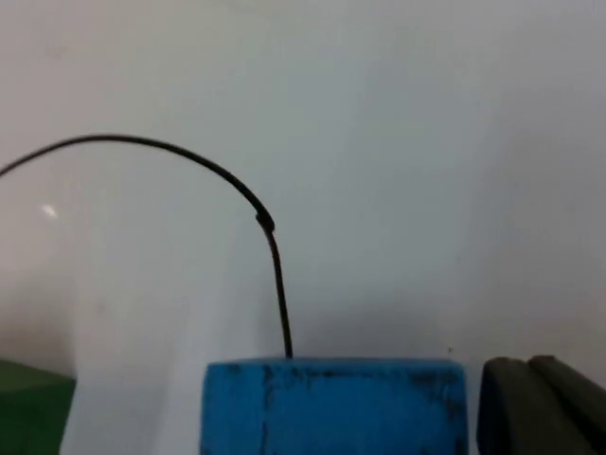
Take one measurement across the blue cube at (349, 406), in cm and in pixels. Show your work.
Actual span ≈ 4.9 cm
Opposite edges: (203, 406), (465, 406)
Apparent span = 465 - 203 = 262 px
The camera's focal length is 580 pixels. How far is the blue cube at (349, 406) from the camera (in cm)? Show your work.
Distance from the camera = focal length · actual span / apparent span = 580 · 4.9 / 262 = 10.8 cm
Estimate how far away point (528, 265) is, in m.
0.153
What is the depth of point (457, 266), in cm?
15.6
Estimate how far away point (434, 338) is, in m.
0.154
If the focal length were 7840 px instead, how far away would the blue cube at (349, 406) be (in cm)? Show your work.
Distance from the camera = focal length · actual span / apparent span = 7840 · 4.9 / 262 = 146.6 cm
